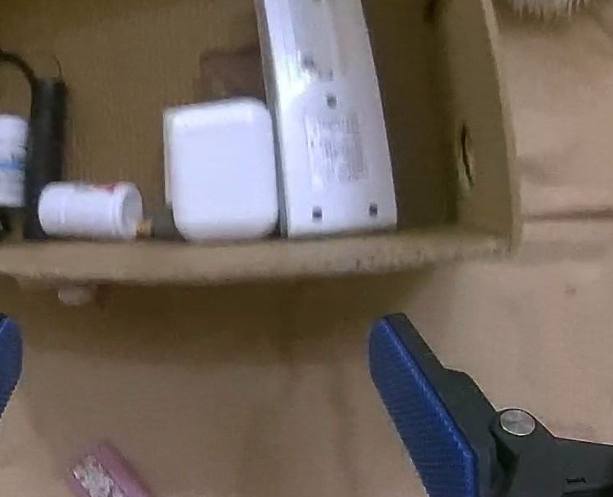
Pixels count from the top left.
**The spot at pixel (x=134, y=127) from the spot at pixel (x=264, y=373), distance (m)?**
0.137

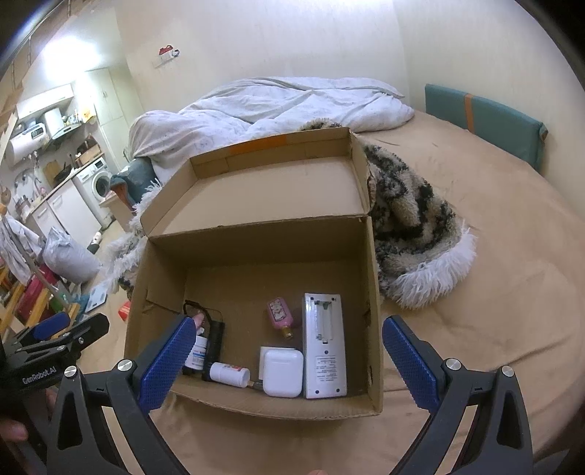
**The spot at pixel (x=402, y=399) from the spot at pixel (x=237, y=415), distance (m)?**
0.197

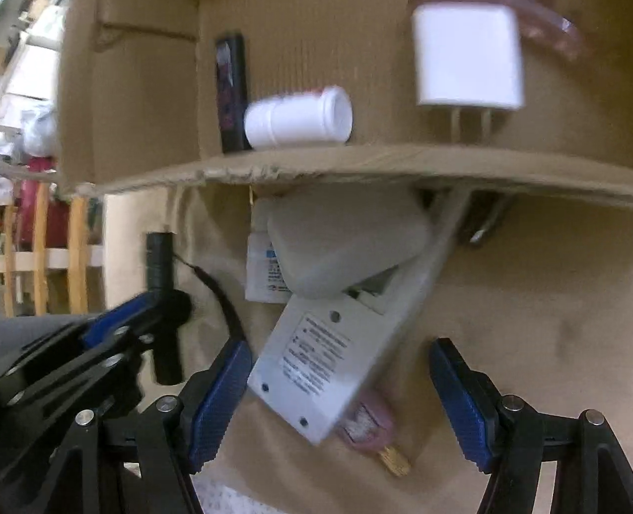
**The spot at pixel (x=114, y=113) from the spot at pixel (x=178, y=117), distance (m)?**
0.049

